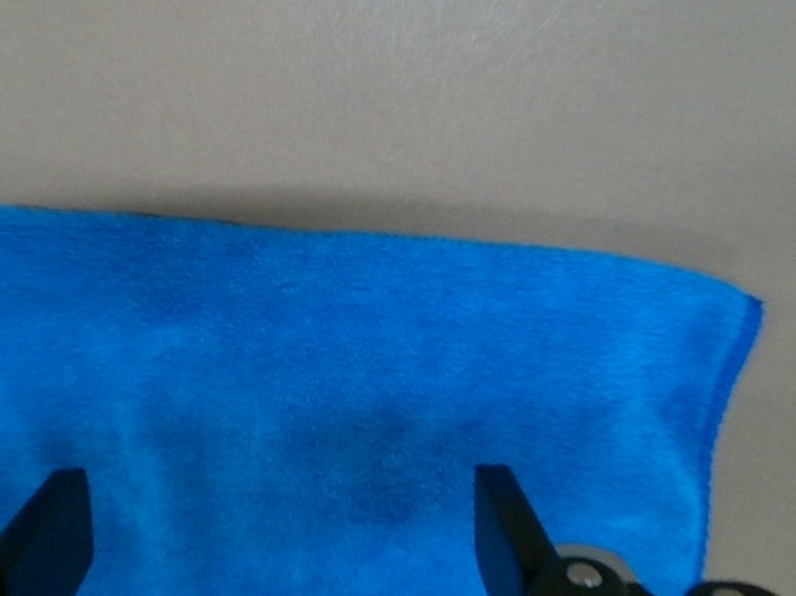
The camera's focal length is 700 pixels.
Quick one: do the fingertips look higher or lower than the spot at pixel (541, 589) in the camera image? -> Higher.
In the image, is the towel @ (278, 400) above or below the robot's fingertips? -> Above.
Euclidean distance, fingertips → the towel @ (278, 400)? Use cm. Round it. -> 4 centimetres.
